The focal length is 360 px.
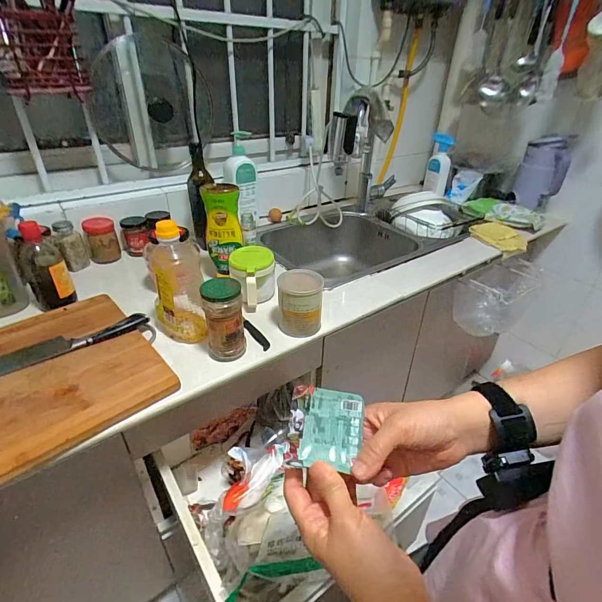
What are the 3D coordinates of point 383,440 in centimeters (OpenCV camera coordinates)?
(7.1, 12.0, 31.3)

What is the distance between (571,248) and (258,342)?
1.255 m

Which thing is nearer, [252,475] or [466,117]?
[252,475]

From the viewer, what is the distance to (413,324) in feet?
3.706

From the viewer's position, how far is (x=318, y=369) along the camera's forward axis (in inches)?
36.18

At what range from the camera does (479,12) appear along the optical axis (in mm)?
1181

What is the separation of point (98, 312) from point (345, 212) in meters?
0.860

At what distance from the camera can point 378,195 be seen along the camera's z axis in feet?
4.257

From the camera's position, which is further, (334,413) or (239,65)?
(239,65)

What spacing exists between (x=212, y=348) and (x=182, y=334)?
86 mm

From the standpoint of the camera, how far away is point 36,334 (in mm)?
685

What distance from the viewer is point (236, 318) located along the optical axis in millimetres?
598

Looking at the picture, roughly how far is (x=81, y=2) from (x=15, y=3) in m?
0.227

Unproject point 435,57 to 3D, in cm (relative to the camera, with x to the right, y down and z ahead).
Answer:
(48.8, -88.2, 131.3)

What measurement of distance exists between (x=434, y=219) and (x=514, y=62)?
0.489m

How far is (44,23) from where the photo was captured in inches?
27.61

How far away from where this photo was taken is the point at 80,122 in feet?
2.848

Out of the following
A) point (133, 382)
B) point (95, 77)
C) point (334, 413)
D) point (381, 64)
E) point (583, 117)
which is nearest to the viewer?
point (334, 413)

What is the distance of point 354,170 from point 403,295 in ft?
2.260

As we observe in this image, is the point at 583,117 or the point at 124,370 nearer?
the point at 124,370

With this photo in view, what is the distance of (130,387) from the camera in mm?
556

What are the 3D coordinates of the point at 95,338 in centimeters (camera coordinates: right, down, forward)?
(-36.3, 6.6, 64.2)

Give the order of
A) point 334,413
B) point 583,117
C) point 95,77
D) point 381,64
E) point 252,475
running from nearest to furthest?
1. point 334,413
2. point 252,475
3. point 95,77
4. point 583,117
5. point 381,64
